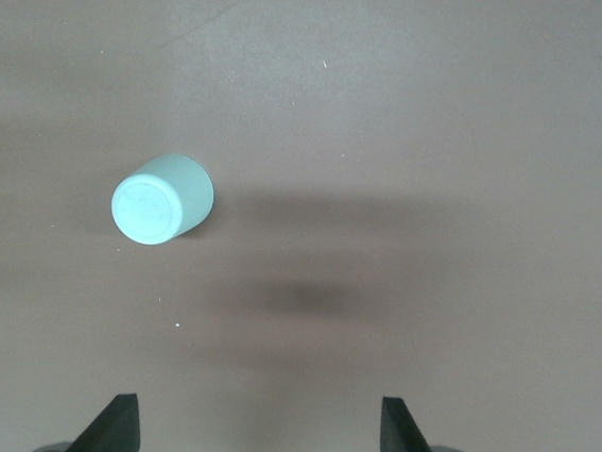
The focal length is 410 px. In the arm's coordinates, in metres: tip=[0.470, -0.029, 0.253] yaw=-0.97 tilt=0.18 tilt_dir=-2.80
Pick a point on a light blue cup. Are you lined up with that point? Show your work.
Light blue cup: at (162, 201)
Where the gripper would land: (289, 241)
Error right in the image ≈ -0.094 m
Error up in the image ≈ 0.054 m
Image right, in the arm's axes = (cos(yaw), sin(yaw)) = (cos(-0.97), sin(-0.97)) = (0.565, -0.825)
Image up, in the arm's axes = (-sin(yaw), cos(yaw)) = (0.825, 0.565)
Move = error right × image right + error up × image up = -0.094 × (0.565, -0.825) + 0.054 × (0.825, 0.565) = (-0.009, 0.108) m
Goal = tip + move = (0.470, -0.029) + (-0.009, 0.108) = (0.461, 0.079) m
Length of the move = √((-0.009)² + 0.108²) = 0.108 m
Lined up (within 0.02 m)? 0.108 ≥ 0.02, so no
